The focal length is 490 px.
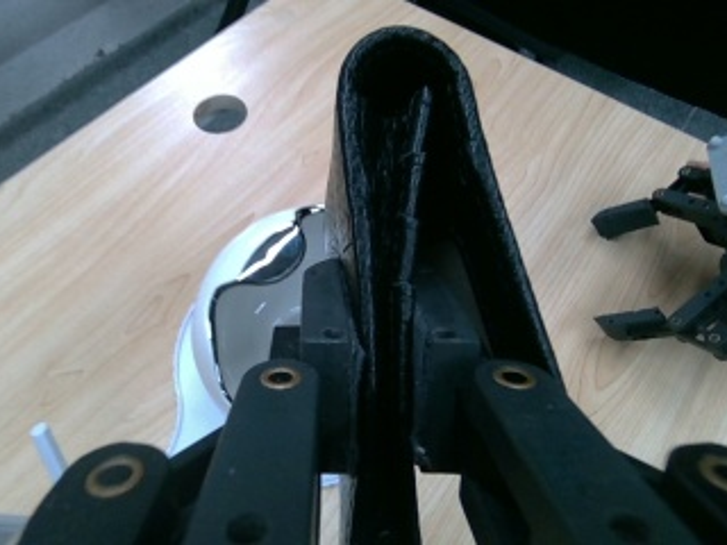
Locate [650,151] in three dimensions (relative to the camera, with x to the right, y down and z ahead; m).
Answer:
(0.250, -0.106, 0.453)

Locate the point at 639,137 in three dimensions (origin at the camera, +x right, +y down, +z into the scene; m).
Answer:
(0.244, -0.120, 0.460)

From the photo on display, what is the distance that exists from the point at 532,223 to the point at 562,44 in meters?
1.170

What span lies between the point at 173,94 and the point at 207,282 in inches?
11.33

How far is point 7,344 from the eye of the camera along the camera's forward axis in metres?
0.324

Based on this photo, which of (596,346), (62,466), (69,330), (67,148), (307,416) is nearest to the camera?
(307,416)

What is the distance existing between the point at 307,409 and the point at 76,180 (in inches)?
16.36

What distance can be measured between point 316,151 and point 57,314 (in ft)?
0.797

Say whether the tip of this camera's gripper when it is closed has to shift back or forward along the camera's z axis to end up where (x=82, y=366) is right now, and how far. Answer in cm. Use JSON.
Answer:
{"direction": "forward", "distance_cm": 20.7}

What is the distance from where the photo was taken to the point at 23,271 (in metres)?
0.351

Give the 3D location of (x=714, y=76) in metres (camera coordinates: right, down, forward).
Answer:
(0.808, -0.455, 1.212)

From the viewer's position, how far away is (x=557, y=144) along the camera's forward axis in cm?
44.9

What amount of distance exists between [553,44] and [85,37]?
128.9 cm

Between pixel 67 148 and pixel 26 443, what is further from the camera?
pixel 67 148

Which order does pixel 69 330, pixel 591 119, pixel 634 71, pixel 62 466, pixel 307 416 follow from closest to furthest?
1. pixel 307 416
2. pixel 62 466
3. pixel 69 330
4. pixel 591 119
5. pixel 634 71

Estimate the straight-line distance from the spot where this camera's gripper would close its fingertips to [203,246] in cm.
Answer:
28.8

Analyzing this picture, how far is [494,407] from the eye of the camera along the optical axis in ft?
0.219

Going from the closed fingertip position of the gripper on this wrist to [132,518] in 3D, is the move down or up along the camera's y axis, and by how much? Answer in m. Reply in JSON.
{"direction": "down", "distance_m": 0.018}

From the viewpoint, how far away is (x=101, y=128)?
42.4 cm

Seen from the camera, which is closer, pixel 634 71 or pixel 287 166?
pixel 287 166

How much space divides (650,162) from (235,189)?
356 millimetres

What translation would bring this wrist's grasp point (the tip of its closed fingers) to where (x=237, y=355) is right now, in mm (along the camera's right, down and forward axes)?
(-59, 32, 117)

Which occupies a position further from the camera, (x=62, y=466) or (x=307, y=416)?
(x=62, y=466)

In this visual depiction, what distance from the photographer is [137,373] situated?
0.322m

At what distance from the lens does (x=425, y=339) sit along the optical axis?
79 mm

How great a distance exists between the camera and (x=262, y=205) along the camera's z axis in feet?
1.296

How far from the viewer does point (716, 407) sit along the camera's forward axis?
343 millimetres
